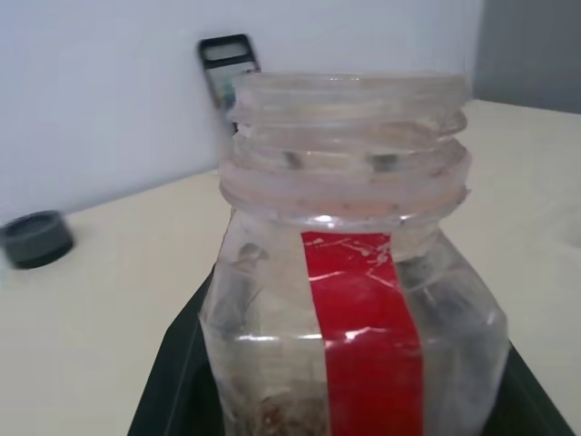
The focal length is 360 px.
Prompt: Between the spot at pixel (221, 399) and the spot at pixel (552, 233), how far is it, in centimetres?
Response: 39.1 centimetres or so.

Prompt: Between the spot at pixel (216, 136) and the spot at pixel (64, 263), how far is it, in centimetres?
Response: 29.7 centimetres or so.

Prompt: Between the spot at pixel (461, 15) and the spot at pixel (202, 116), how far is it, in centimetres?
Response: 64.9 centimetres or so.

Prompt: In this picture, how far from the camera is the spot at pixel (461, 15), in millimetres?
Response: Somewhere near 802 millimetres.

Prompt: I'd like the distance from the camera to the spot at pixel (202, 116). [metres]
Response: Estimated at 0.562 metres.

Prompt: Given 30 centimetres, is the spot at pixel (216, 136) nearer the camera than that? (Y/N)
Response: N.

